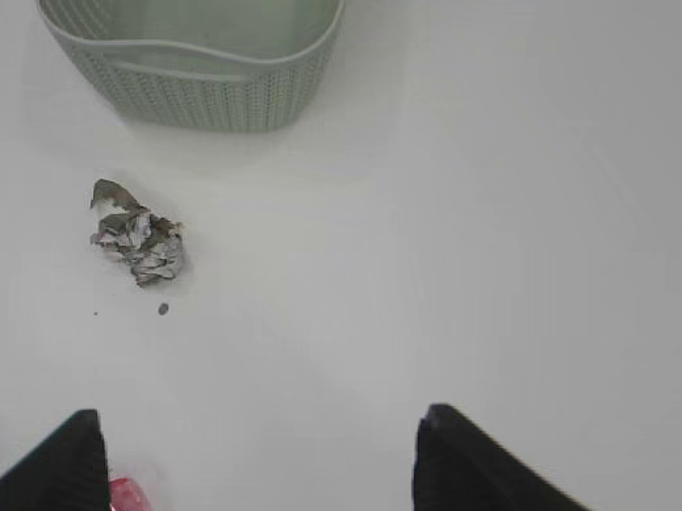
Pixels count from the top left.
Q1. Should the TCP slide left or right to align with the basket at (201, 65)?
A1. Left

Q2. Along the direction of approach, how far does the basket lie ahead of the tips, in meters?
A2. 0.219m

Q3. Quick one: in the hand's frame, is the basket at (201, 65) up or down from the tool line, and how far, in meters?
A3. 0.044m up

